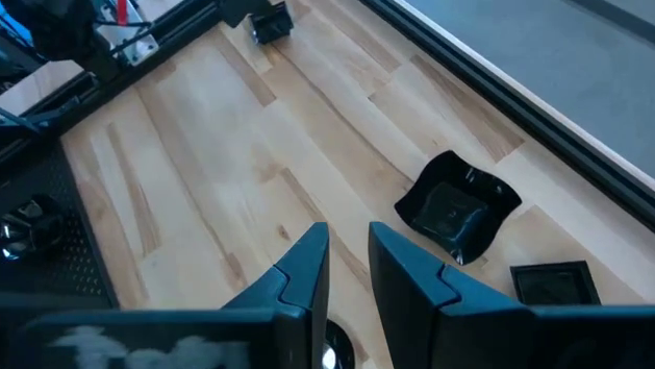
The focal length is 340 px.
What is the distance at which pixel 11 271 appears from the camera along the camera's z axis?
450 millimetres

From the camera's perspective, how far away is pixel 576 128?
1.131ft

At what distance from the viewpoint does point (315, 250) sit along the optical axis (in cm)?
8.4

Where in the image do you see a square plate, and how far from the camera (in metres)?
(551, 280), 0.300 metres

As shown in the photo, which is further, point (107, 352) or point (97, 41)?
point (97, 41)

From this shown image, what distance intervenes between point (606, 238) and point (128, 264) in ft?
1.69

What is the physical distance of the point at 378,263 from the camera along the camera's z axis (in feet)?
0.31

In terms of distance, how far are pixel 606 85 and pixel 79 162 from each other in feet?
5.18

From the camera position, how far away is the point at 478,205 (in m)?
0.34

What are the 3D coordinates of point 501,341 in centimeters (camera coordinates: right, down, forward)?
(2.3, 2.1, 4.6)

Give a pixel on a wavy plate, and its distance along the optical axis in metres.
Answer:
[457,214], 0.344 metres

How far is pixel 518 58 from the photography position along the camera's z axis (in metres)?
1.33

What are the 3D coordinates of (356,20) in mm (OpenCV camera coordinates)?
(42, -235, 482)

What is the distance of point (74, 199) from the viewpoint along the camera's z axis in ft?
1.54

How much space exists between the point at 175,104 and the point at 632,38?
1.61m

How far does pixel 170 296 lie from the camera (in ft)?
1.27

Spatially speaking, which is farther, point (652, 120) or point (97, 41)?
point (652, 120)

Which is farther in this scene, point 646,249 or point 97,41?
point 97,41

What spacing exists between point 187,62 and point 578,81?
135.9 cm
